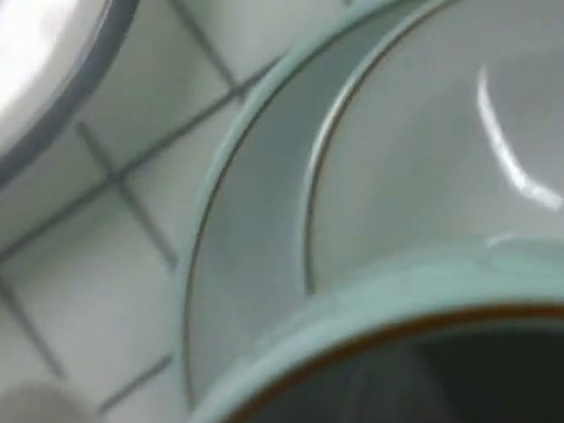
Depth of the spot at pixel (91, 365) from the viewer? Round it. Tell me briefly.
About 0.30 m from the camera.
Range to the spot at pixel (159, 167)? Round it. Tell me briefly.
Its depth is about 0.31 m.
Which is farther out, the spot at pixel (443, 110) or the spot at pixel (538, 416)? Tell me briefly.
Looks like the spot at pixel (443, 110).
What distance separates the spot at pixel (354, 189) from the camera? Round it. Tell me briefly.
It's 0.27 m away.
Range to the spot at pixel (537, 112)? Round it. Tell me briefly.
0.29 m.
How far do you reckon the spot at pixel (354, 189) is from the spot at pixel (91, 365)? Round it. Tell me briefly.
Close to 0.09 m.
I need the actual distance from the spot at pixel (538, 416) to the spot at pixel (159, 167), not the on-screen one. Round it. Tell me briefly.
I'd say 0.16 m.
